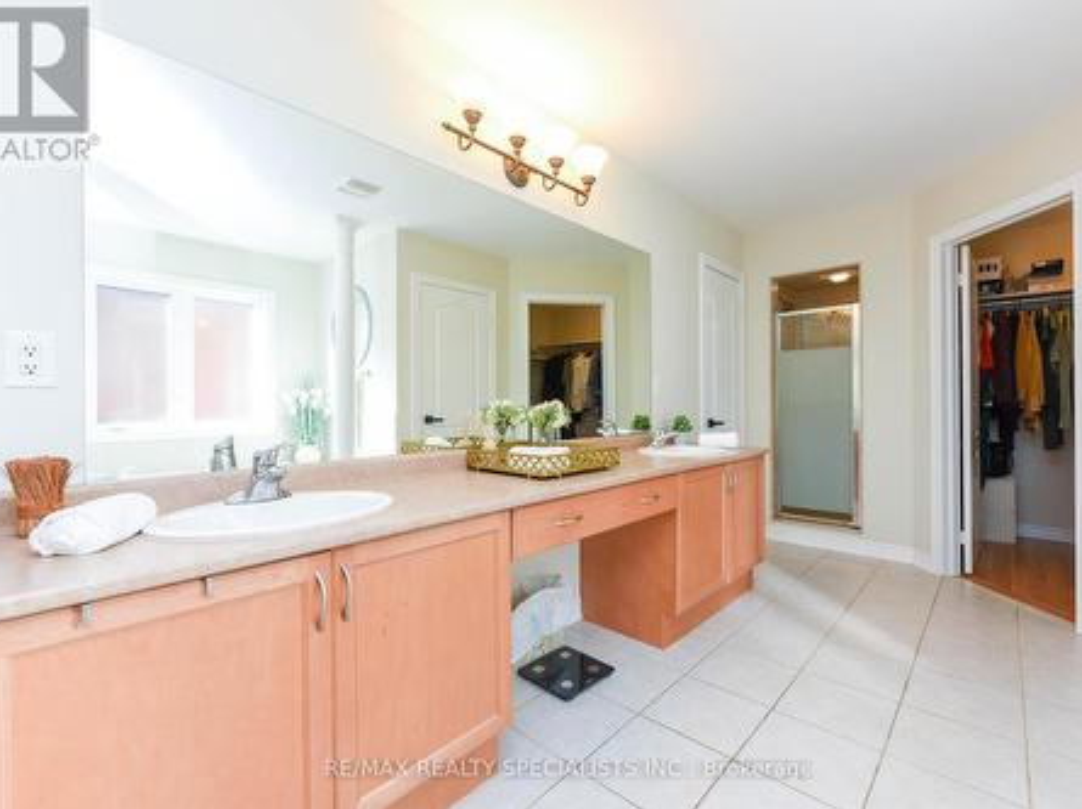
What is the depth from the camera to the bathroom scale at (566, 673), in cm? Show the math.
Edges: (517, 674), (614, 670)
Physical size parallel to the image plane ≈ 37.0 cm
Size in pixels = sqrt((614 - 517)^2 + (674 - 670)^2) = 97 px
Focal length ≈ 510 px
Distance from the camera = focal length * physical size / size in pixels = 510 * 37.0 / 97 = 194.5 cm
